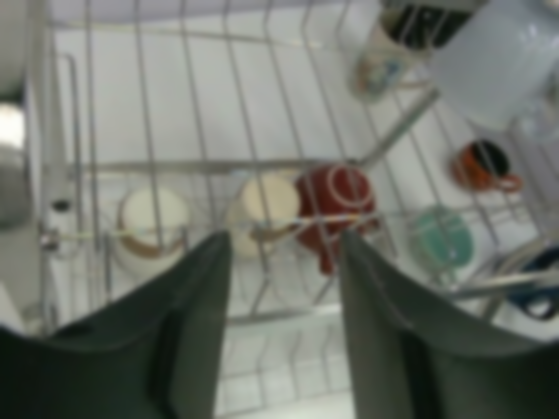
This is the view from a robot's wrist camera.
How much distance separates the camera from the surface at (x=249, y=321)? Maybe 20.1 cm.
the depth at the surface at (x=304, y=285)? Estimated at 60.9 cm.
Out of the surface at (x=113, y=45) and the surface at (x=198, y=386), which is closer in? The surface at (x=198, y=386) is closer.
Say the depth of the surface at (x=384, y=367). Somewhere near 8.3 cm.
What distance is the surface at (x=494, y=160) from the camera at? The surface at (x=494, y=160) sits about 76.8 cm away.
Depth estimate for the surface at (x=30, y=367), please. Approximately 4.2 cm.
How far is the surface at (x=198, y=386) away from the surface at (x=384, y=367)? Approximately 4.1 cm.
